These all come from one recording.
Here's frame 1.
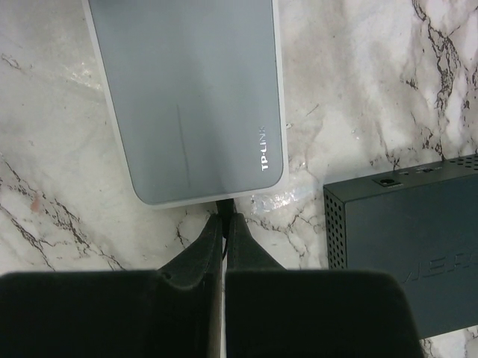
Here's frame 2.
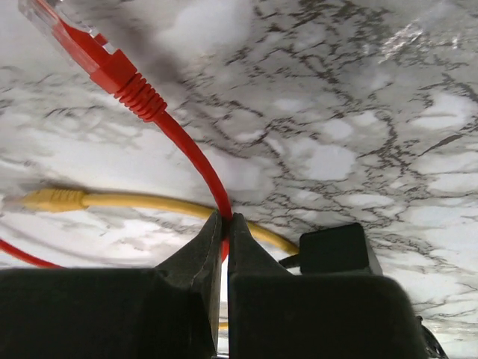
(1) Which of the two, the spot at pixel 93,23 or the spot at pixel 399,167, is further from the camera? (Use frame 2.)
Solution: the spot at pixel 399,167
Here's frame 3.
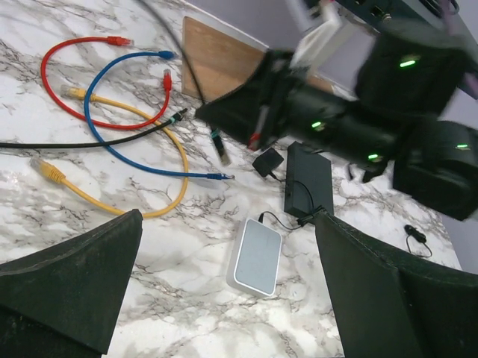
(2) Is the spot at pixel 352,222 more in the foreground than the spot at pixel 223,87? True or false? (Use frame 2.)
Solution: false
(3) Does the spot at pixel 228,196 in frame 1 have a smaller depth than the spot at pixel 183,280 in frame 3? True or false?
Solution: true
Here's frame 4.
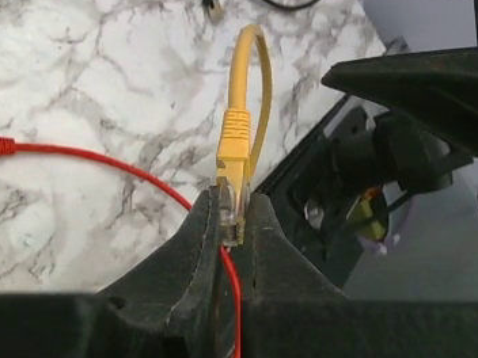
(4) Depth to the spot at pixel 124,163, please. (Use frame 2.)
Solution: 5.5 inches
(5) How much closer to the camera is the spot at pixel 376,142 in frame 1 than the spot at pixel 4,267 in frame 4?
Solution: 7.0 inches
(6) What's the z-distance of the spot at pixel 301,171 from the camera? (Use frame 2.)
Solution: 5.1 inches
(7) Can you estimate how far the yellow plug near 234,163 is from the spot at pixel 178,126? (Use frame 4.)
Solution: 12.4 inches
